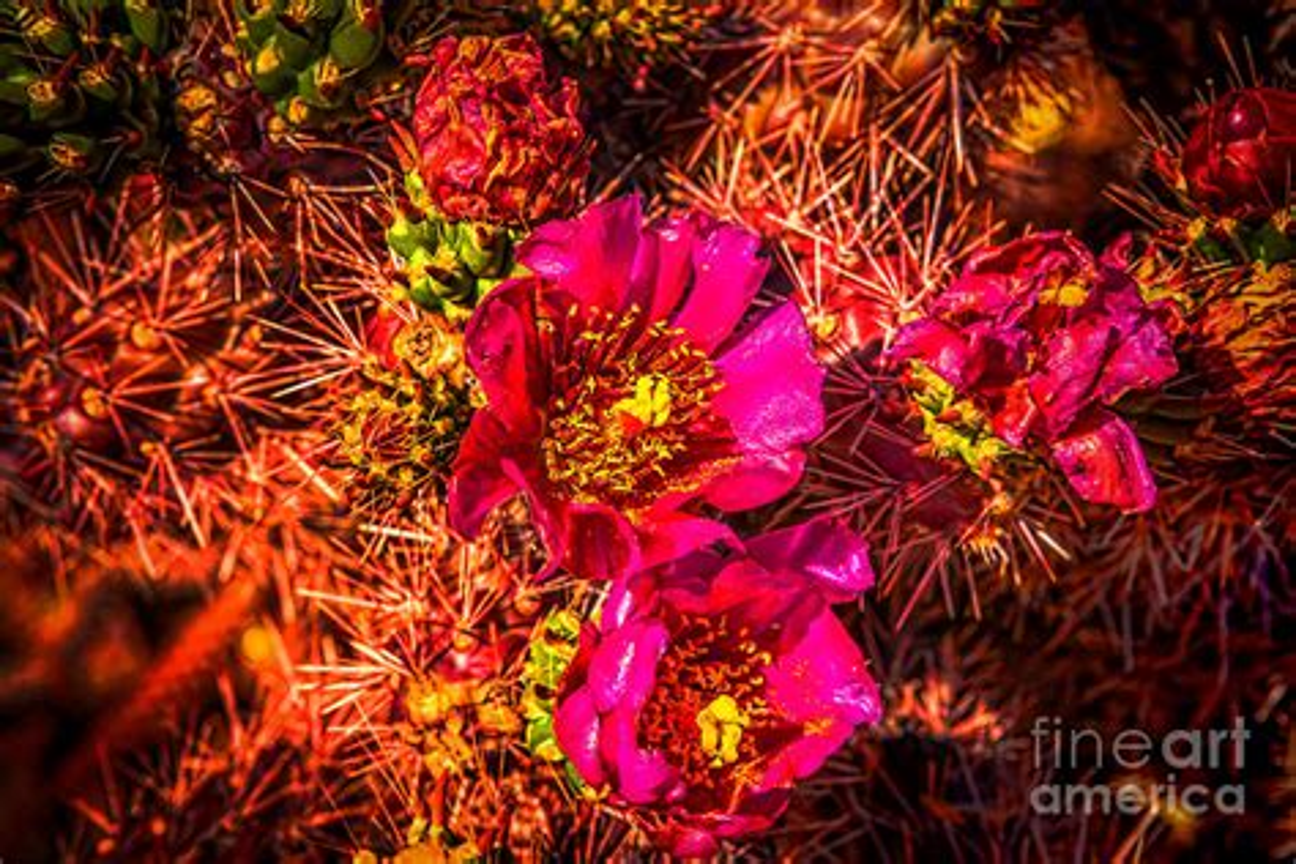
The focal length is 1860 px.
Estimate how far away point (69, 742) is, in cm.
44.9
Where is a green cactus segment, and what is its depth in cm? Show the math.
Pixel: (548, 679)
Opposite edges: (540, 758), (556, 611)
Size in the image = sqrt((556 - 540)^2 + (758 - 611)^2) = 148 px
Real size: about 2.6 cm
Depth = focal length * real size / size in the image = 1860 * 2.6 / 148 = 32.7 cm
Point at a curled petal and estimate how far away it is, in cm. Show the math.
Pixel: (772, 384)
Opposite edges: (766, 452), (777, 307)
Size in the image = sqrt((777 - 766)^2 + (452 - 307)^2) = 145 px
Real size: about 2.6 cm
Depth = focal length * real size / size in the image = 1860 * 2.6 / 145 = 33.4 cm
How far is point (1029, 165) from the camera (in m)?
0.427
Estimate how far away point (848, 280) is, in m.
0.380
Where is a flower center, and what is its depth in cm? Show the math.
Pixel: (632, 414)
Opposite edges: (613, 504), (654, 324)
Size in the image = sqrt((654 - 613)^2 + (504 - 324)^2) = 185 px
Real size: about 3.3 cm
Depth = focal length * real size / size in the image = 1860 * 3.3 / 185 = 33.2 cm
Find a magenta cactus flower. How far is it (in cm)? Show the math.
Pixel: (635, 389)
Opposite edges: (471, 534), (758, 244)
Size in the image = sqrt((758 - 471)^2 + (534 - 244)^2) = 408 px
Real size: about 7.2 cm
Depth = focal length * real size / size in the image = 1860 * 7.2 / 408 = 32.8 cm
